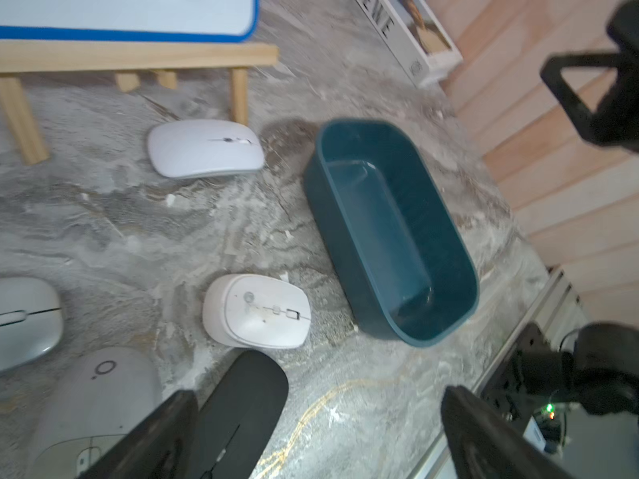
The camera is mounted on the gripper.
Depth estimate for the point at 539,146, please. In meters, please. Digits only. 0.537
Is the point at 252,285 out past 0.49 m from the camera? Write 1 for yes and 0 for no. 0
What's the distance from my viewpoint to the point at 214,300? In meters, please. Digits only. 0.219
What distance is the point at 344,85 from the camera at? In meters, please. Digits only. 0.437
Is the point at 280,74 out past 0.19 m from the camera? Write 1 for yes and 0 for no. 1
